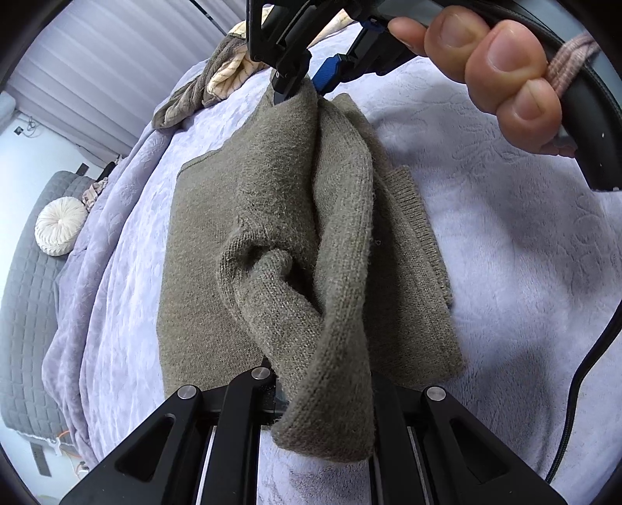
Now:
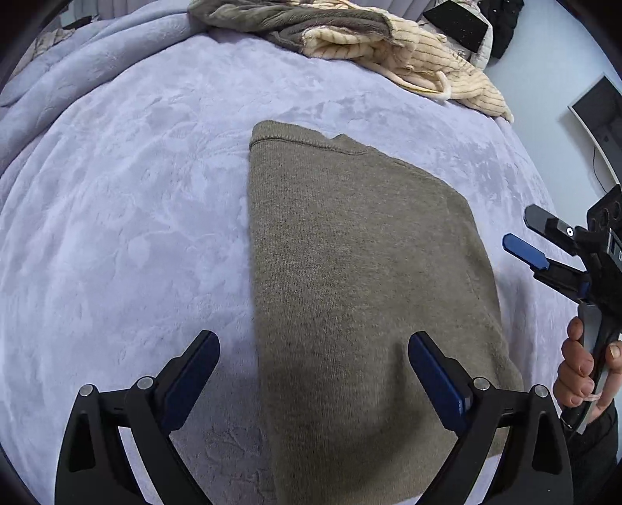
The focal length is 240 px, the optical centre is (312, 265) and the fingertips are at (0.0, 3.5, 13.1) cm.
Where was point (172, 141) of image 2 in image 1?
[161, 211]
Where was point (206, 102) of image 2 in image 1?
[172, 179]
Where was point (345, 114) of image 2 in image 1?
[234, 121]
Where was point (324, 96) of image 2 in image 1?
[225, 120]
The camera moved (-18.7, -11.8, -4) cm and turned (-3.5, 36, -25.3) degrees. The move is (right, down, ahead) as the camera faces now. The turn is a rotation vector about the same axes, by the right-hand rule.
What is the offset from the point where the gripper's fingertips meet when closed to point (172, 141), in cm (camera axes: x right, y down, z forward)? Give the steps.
Same point in image 1: (161, 211)
Lens distortion: too large to triangulate
Estimated depth ≈ 16.7 cm
Right of the camera ≈ -12.6 cm
Down from the camera ≈ -11.1 cm
Offset = (right, down, depth) - fingertips = (-12.6, -11.1, 16.7) - (0.0, 3.5, 13.1) = (-12.6, -14.6, 3.6) cm
Between the fingers? no
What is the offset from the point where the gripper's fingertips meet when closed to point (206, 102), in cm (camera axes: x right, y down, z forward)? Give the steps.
Same point in image 1: (172, 179)
Lens distortion: too large to triangulate
Estimated depth ≈ 18.9 cm
Right of the camera ≈ -11.1 cm
Down from the camera ≈ -16.9 cm
Offset = (right, down, depth) - fingertips = (-11.1, -16.9, 18.9) - (0.0, 3.5, 13.1) = (-11.1, -20.4, 5.8) cm
Between the fingers? no
